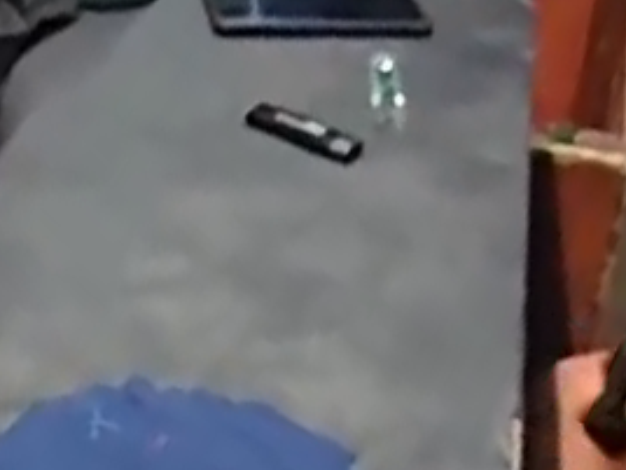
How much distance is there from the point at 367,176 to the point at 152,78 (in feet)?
0.555

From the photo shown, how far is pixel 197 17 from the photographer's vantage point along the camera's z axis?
103.7cm

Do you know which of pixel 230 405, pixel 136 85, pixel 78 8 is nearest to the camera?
pixel 230 405

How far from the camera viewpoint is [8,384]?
659 mm

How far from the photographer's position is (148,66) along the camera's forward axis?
0.948m

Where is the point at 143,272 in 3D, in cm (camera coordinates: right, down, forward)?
(-9.0, 2.0, 76.0)

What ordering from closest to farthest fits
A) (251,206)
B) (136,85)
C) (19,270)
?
(19,270) < (251,206) < (136,85)

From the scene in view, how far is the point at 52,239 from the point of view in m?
0.781

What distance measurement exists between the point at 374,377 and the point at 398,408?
1.10 inches

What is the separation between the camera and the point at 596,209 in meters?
1.302

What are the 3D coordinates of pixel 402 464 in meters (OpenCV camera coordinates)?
(0.040, 0.101, 0.628)

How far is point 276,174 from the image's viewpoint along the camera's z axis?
87.1cm

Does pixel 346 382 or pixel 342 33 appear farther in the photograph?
pixel 342 33

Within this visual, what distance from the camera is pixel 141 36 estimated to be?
3.276 feet

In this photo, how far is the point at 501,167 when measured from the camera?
35.37 inches

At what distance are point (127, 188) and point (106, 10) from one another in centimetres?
25.8

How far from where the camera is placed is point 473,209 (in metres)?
0.849

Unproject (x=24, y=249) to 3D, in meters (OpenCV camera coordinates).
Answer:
(-0.157, 0.007, 0.773)

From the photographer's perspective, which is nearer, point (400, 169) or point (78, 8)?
point (400, 169)

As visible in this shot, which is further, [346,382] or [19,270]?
[19,270]

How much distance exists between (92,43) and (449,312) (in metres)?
0.355

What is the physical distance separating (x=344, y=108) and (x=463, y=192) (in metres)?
0.112

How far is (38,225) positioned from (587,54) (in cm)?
113.1
